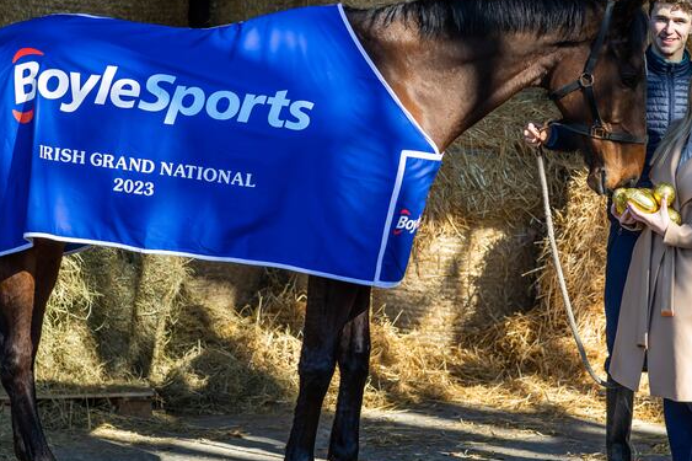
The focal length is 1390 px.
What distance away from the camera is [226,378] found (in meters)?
6.08

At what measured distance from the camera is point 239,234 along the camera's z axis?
4124 millimetres

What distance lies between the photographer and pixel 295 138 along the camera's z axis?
4061 millimetres

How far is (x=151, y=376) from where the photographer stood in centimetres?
601

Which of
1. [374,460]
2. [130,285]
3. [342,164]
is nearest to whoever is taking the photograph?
[342,164]

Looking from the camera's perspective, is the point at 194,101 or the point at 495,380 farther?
the point at 495,380

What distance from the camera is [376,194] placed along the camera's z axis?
405cm

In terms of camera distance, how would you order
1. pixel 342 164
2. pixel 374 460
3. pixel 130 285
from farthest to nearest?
1. pixel 130 285
2. pixel 374 460
3. pixel 342 164

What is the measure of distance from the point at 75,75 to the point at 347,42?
32.2 inches

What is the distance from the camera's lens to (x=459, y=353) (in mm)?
6526

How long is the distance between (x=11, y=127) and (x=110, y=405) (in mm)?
1724

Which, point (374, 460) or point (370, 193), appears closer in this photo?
point (370, 193)

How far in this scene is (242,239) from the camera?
4.12m

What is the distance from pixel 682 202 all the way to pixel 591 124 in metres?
0.36

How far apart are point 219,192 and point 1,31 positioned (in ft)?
3.01

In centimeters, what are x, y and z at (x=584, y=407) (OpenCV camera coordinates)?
(102, 76, 594)

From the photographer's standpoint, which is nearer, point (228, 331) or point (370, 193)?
point (370, 193)

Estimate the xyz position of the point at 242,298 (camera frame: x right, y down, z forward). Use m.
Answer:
(-0.52, 0.34, 6.95)

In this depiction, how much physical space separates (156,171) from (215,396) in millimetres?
2021

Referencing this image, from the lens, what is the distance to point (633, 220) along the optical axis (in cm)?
419

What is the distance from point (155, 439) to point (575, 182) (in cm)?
230

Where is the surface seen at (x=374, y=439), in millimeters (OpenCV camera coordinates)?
(108, 800, 5312)

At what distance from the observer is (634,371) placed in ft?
14.0
